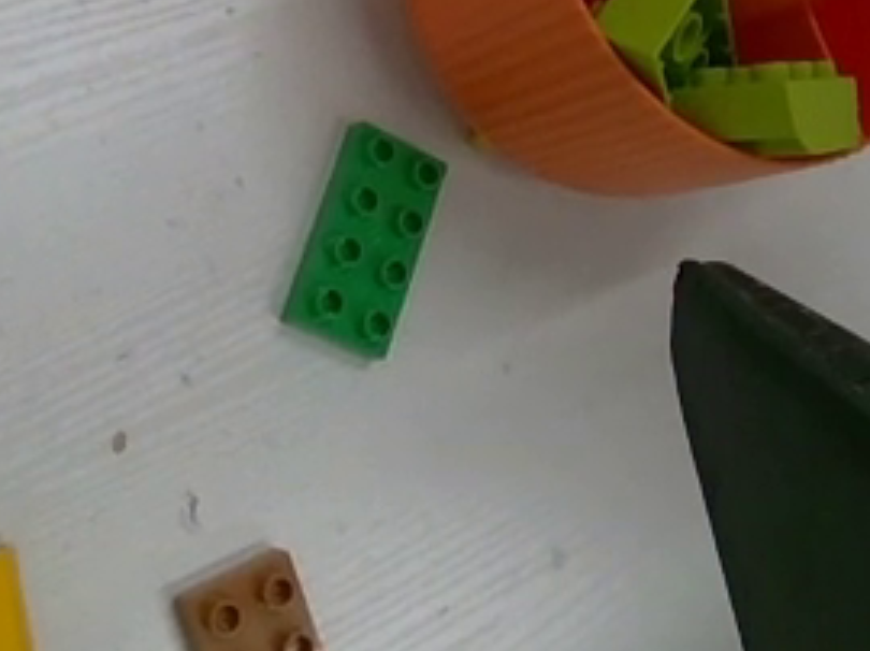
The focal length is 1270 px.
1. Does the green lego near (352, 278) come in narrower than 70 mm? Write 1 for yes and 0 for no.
1
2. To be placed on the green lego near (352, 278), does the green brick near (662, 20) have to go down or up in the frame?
Down
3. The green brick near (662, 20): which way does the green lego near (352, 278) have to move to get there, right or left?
Right
